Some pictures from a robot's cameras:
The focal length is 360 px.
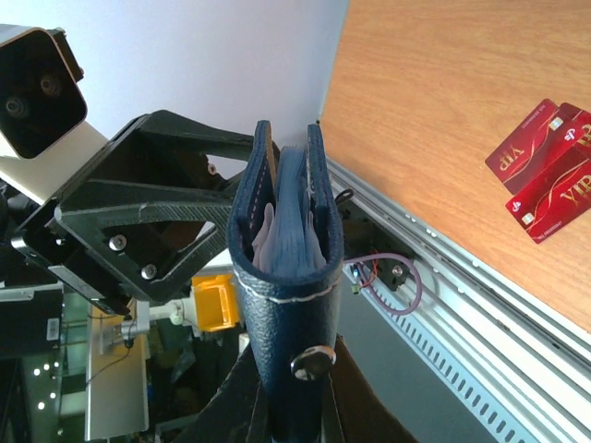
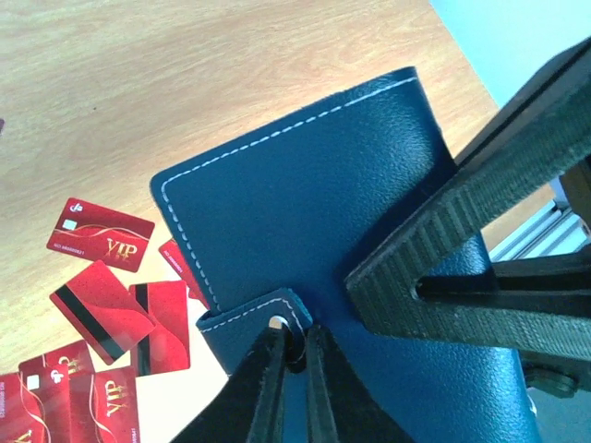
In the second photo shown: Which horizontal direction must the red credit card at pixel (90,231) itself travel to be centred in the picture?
Right.
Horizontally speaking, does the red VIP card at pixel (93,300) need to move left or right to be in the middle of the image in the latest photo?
Right.
